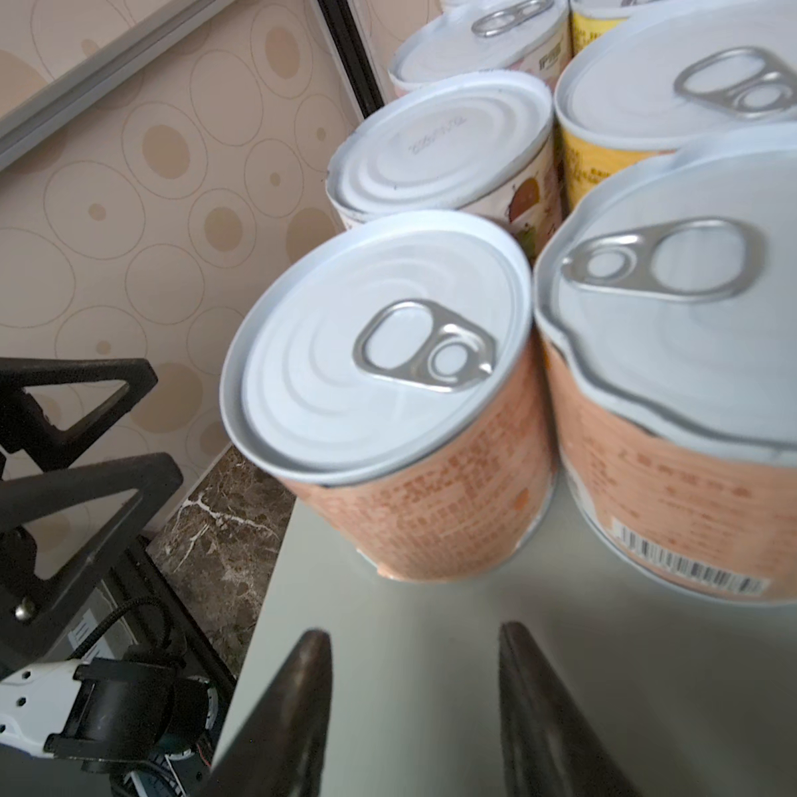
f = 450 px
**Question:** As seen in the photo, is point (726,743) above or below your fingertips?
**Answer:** below

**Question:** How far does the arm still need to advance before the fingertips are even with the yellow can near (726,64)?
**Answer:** 7.5 cm

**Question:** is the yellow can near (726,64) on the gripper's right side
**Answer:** yep

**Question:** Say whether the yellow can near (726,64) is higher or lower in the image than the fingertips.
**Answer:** higher

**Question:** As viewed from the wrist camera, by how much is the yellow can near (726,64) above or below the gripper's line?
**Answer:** 10.7 cm up

